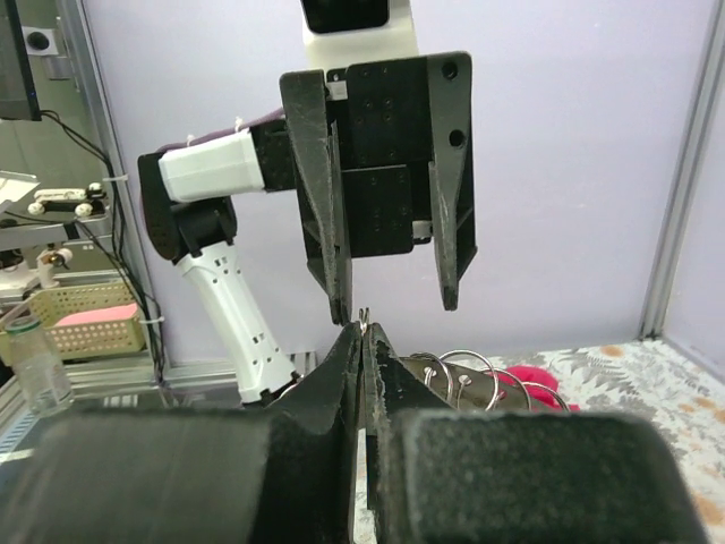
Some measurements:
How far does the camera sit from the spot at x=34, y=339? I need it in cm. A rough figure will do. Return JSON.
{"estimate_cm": 70}
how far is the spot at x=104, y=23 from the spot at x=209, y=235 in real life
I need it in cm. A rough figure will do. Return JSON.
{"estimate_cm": 41}
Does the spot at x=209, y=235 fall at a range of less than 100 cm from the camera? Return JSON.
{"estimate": true}
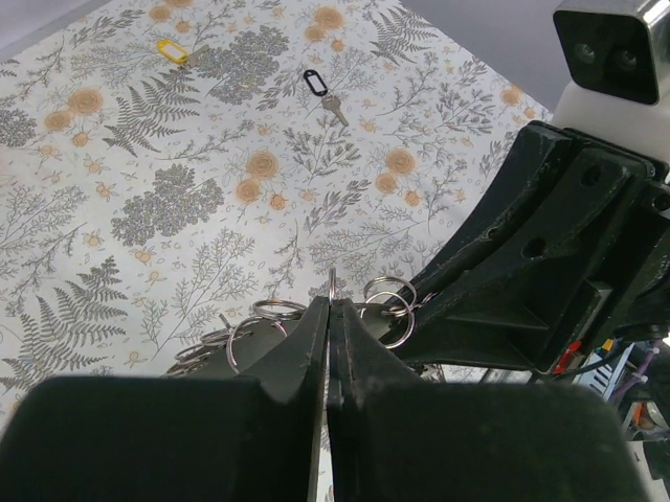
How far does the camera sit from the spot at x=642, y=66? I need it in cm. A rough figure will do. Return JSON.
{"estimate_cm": 15}
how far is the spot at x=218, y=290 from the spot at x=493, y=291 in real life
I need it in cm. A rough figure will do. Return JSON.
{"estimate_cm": 35}
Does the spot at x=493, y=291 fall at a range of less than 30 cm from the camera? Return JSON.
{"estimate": true}
